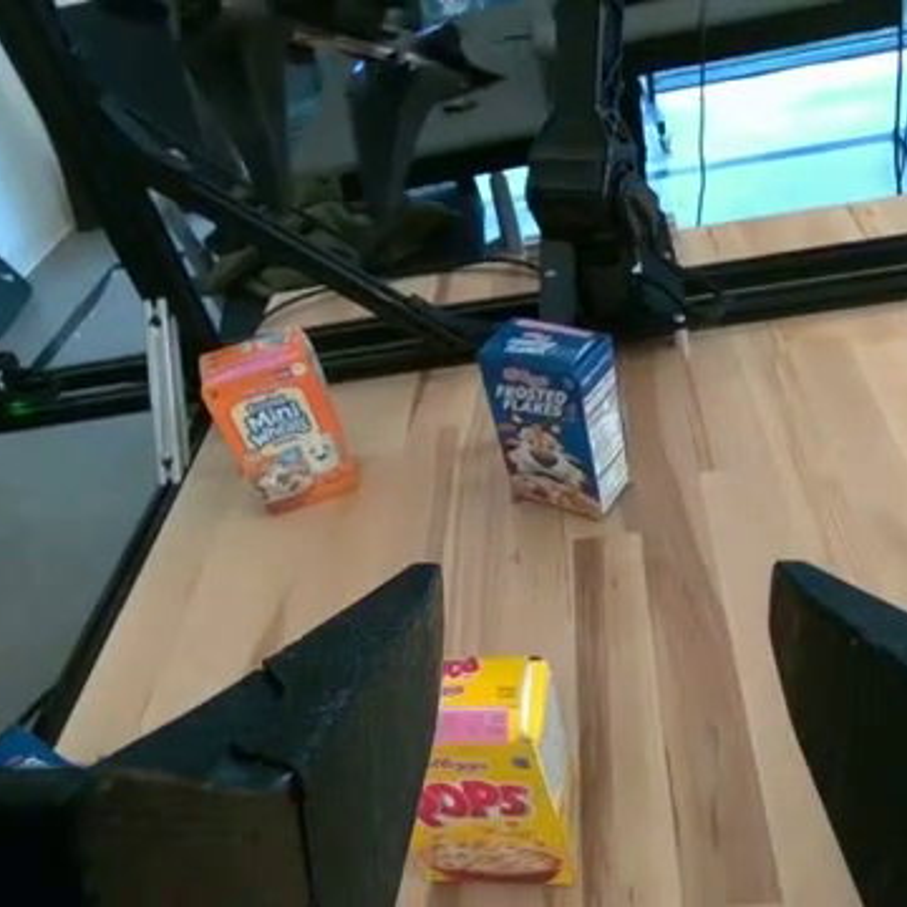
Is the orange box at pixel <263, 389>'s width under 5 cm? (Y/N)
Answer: N
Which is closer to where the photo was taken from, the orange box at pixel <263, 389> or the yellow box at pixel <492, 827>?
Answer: I'd say the yellow box.
